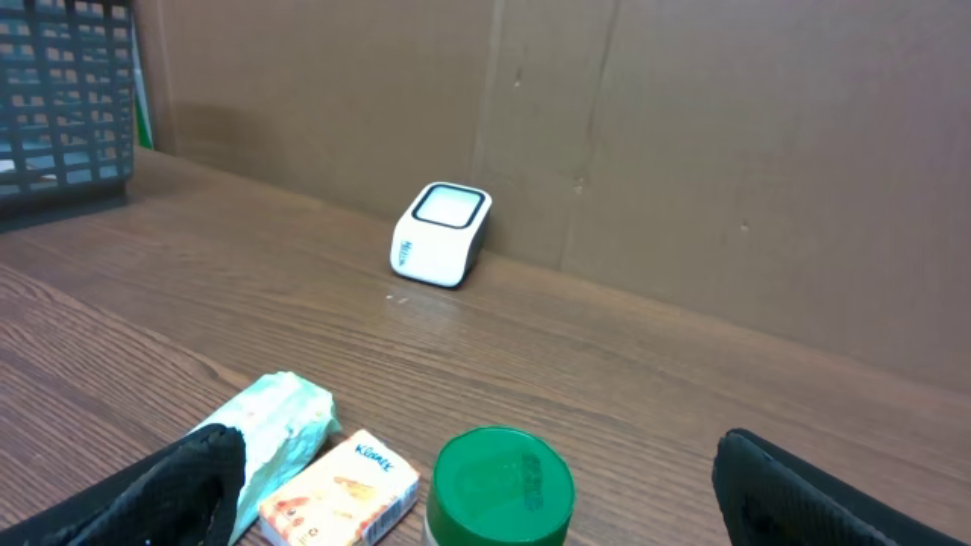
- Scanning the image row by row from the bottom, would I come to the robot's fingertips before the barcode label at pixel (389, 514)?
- Nope.
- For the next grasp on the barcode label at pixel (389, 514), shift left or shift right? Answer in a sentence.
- Aligning the TCP with the barcode label at pixel (389, 514) requires a shift to the left.
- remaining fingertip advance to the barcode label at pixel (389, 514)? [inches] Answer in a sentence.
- The approach depth from the fingertips to the barcode label at pixel (389, 514) is about 4.7 in.
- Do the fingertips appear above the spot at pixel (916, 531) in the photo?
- Yep.
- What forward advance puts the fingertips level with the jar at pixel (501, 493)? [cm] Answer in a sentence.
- The axial distance from the jaws to the jar at pixel (501, 493) is 8.3 cm.
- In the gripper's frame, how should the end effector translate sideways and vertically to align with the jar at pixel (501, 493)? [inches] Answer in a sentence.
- In gripper coordinates, pointing the fingers straight at the jar at pixel (501, 493) calls for a shift of 0.3 in to the right and 4.2 in down.
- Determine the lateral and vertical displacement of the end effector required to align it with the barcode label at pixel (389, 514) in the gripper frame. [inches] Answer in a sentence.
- The in-plane displacement from the gripper axis to the barcode label at pixel (389, 514) amounts to 2.0 in to the left and 6.6 in down.
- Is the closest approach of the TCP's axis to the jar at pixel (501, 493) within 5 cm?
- nope
